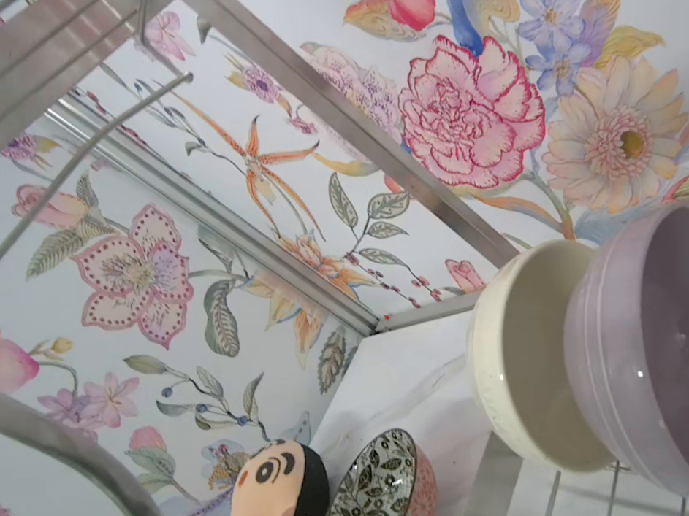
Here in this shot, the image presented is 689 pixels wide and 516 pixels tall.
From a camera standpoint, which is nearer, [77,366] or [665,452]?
[665,452]

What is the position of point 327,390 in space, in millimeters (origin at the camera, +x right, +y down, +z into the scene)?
(-19, 199, 808)

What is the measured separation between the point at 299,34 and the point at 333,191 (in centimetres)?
19.5

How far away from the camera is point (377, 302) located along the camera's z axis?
2.550 ft

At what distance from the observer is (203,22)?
504 millimetres

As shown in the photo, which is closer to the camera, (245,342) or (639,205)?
(639,205)

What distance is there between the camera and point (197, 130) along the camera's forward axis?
0.652m

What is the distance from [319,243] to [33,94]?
512mm

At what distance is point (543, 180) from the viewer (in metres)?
0.411

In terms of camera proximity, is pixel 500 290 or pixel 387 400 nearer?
pixel 500 290

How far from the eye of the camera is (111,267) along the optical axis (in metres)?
0.734

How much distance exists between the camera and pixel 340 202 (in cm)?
62.0

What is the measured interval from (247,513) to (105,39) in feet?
1.473

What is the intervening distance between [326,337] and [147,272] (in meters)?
0.263

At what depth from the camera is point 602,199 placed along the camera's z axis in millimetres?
384

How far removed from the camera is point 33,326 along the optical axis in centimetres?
69.2

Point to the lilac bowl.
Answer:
[683, 352]

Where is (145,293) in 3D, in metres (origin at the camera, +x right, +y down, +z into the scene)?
(-0.253, 0.045, 0.743)
